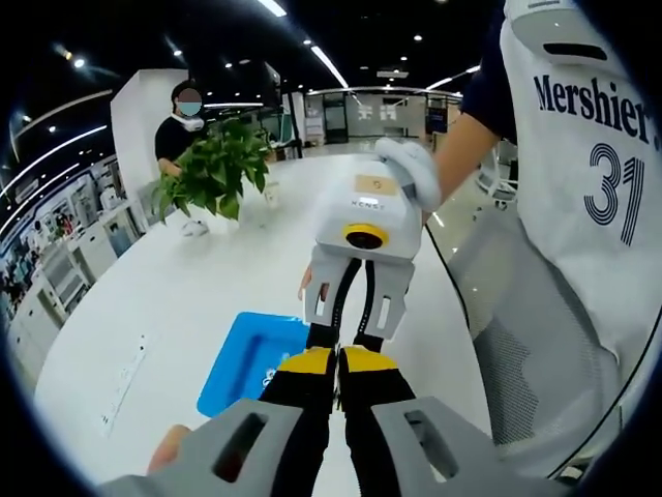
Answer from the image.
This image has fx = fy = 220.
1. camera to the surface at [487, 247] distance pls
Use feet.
1.1
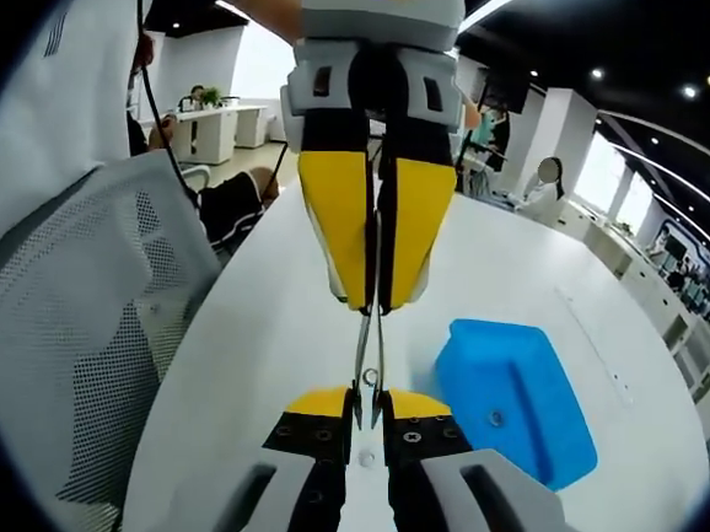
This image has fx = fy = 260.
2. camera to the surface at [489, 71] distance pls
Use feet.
4.5
